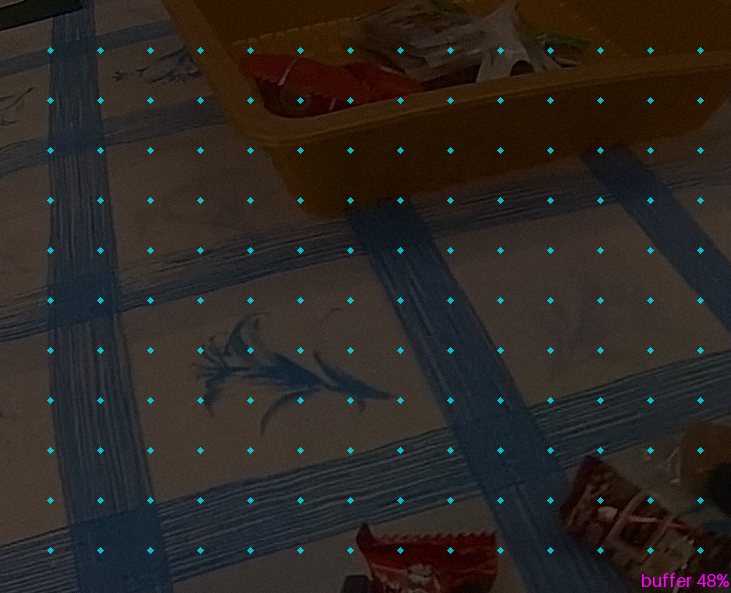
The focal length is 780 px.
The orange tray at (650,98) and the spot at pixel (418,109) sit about 13 centimeters from each other.
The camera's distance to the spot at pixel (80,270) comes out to 29 centimeters.
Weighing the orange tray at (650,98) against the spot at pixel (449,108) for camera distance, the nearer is the spot at pixel (449,108).
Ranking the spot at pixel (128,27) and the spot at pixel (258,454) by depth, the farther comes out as the spot at pixel (128,27).
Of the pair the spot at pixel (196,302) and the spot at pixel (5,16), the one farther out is the spot at pixel (5,16).
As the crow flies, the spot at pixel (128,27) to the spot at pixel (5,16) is 10 centimeters.
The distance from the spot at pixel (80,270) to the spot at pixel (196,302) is 5 centimeters.
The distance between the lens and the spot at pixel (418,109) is 26 centimeters.
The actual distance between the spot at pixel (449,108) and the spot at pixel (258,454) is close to 13 centimeters.
